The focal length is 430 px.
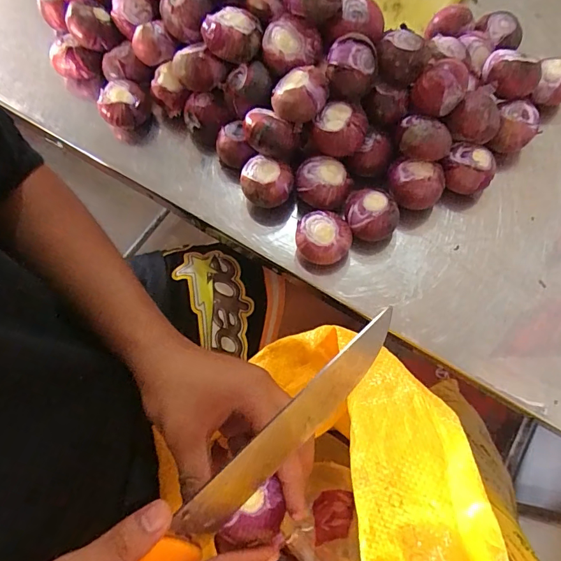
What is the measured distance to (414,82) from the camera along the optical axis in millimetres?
407

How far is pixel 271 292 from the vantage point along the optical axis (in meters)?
0.51

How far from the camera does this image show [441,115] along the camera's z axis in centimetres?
42.3

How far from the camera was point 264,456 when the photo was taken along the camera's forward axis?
25.8 centimetres

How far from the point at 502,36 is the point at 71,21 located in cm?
48.7

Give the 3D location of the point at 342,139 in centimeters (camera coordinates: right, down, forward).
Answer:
(6.0, -13.5, 41.1)

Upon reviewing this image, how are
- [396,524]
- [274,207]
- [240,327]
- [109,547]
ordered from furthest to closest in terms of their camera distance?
1. [240,327]
2. [274,207]
3. [396,524]
4. [109,547]

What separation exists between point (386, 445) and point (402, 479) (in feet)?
0.07

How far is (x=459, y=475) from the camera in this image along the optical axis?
269 mm

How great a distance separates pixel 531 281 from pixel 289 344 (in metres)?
0.24

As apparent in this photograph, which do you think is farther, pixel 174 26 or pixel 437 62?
pixel 174 26

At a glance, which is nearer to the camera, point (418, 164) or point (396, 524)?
point (396, 524)

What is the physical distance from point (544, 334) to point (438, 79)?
251 millimetres

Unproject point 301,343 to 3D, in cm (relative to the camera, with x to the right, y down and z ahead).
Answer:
(1.8, 5.5, 37.1)

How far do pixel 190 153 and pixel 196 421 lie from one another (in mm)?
310

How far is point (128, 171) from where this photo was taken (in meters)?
0.48

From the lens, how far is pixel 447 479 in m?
0.27

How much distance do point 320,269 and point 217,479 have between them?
9.44 inches

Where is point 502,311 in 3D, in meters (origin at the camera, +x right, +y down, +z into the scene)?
(0.209, 0.029, 0.405)

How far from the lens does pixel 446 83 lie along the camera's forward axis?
39.1 centimetres

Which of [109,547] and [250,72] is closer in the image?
[109,547]

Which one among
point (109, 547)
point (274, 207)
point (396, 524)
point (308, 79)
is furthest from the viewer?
point (274, 207)

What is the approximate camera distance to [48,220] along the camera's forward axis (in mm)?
353
